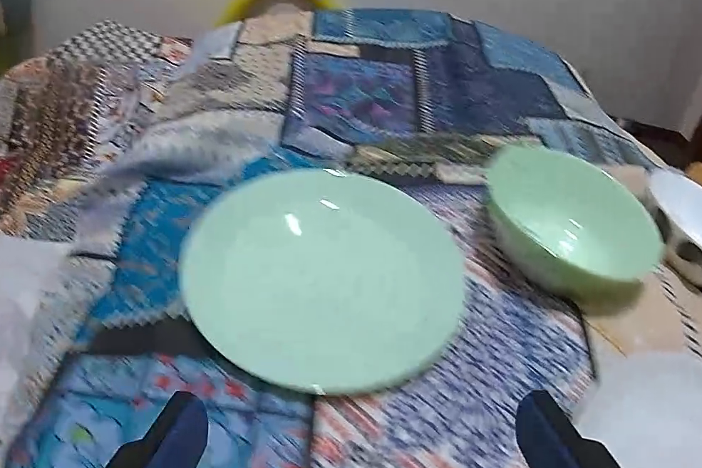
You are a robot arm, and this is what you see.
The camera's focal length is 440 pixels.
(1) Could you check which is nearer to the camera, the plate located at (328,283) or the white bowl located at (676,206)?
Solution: The plate
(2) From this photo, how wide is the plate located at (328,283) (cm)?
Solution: 18.1 centimeters
